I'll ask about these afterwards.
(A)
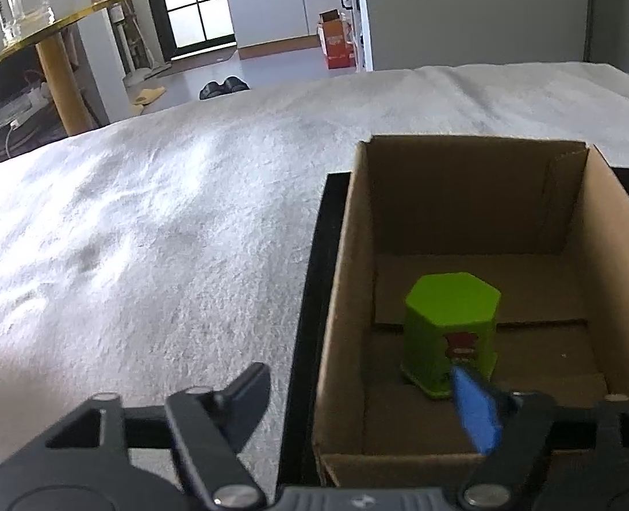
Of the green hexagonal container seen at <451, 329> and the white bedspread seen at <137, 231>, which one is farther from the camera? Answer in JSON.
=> {"value": "white bedspread"}
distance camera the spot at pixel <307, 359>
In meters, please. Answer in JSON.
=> {"value_m": 0.221}
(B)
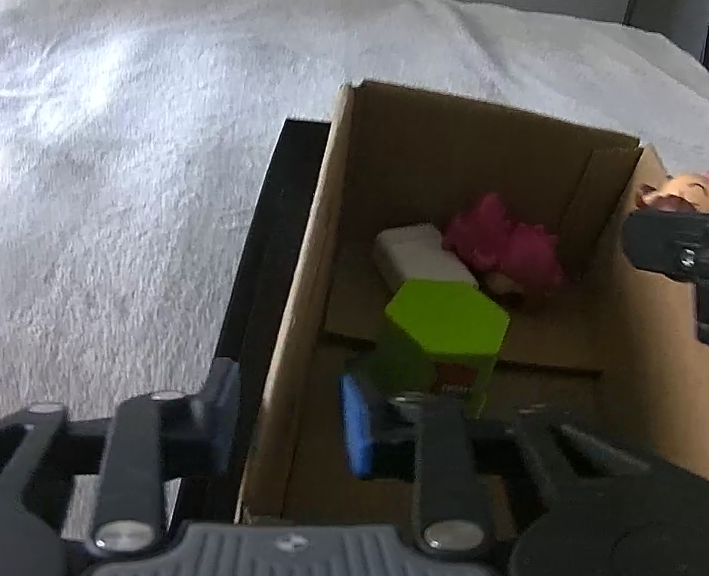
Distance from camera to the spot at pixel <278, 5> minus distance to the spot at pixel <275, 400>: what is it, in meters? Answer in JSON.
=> {"value_m": 0.426}
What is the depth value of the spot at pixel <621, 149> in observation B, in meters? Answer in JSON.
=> {"value_m": 0.229}
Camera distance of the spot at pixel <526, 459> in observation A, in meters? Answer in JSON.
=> {"value_m": 0.064}
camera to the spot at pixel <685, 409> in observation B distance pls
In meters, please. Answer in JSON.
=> {"value_m": 0.171}
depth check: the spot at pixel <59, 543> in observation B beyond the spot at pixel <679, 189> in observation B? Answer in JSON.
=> {"value": false}
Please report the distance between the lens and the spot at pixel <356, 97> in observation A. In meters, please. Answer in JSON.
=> {"value_m": 0.565}
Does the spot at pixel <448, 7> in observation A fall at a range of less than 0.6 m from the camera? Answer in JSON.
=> {"value": false}
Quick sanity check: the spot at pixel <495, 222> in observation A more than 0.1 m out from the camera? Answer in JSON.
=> {"value": true}
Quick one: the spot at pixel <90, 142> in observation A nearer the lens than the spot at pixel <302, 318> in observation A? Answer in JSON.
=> {"value": false}
